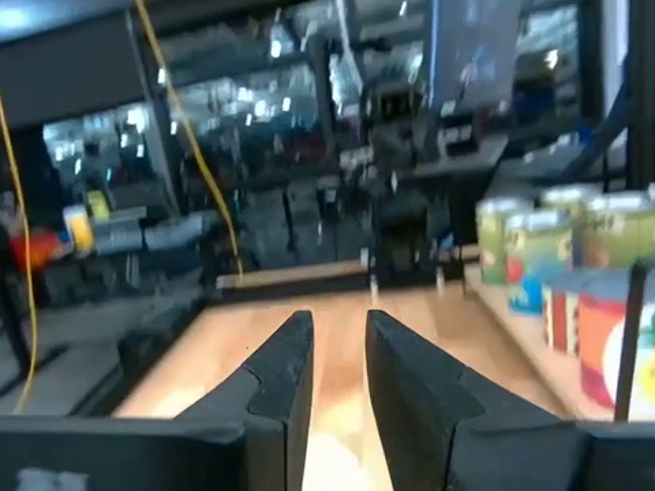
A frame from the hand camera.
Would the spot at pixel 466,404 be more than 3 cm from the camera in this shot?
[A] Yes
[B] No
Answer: [A] Yes
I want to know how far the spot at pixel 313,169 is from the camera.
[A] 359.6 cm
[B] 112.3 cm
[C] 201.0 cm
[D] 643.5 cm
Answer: [A] 359.6 cm
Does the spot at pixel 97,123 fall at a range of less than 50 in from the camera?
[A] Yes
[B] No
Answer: [B] No
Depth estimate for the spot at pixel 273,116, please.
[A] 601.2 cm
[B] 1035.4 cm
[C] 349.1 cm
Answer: [C] 349.1 cm
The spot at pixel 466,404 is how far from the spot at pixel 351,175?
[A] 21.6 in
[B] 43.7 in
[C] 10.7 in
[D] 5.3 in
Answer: [A] 21.6 in
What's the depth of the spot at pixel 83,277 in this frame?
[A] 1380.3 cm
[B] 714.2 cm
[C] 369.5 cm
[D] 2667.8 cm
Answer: [C] 369.5 cm
